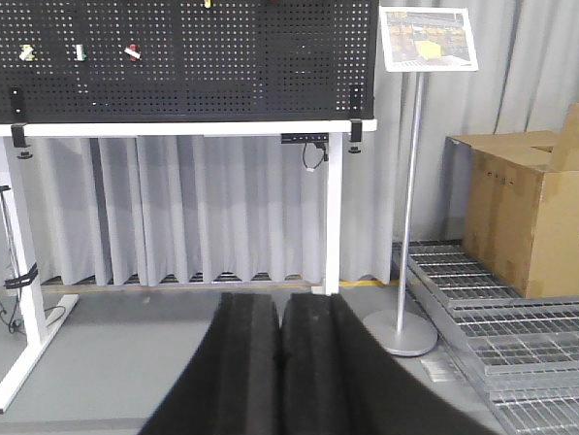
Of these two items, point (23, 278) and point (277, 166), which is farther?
point (277, 166)

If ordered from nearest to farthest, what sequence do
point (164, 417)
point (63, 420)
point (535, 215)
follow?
point (164, 417) < point (63, 420) < point (535, 215)

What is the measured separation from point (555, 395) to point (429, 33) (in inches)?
44.60

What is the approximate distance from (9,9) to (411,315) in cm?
165.5

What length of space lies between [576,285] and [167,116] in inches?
56.72

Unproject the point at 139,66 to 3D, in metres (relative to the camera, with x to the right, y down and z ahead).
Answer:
(-0.380, -0.382, 1.201)

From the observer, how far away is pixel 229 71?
1227mm

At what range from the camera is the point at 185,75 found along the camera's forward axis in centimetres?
121.9

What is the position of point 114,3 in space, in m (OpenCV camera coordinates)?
(-0.421, -0.517, 1.144)

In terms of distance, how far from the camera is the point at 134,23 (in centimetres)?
116.5

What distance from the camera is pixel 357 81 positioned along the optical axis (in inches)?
50.04

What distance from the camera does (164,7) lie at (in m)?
1.158

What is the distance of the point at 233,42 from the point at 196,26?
9.7 cm

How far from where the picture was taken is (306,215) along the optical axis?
6.893 feet

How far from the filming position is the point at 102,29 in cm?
116.2

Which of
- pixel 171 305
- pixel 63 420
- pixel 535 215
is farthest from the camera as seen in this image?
pixel 171 305

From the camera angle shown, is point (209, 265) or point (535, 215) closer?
point (535, 215)

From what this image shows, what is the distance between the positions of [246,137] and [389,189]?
2.110 feet

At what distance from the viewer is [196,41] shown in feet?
3.914

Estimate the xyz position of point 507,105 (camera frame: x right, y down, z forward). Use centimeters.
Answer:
(96.3, -49.7, 213.8)

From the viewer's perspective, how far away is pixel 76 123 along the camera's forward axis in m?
1.235

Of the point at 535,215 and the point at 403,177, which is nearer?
the point at 535,215

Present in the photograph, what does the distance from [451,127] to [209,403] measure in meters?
2.249
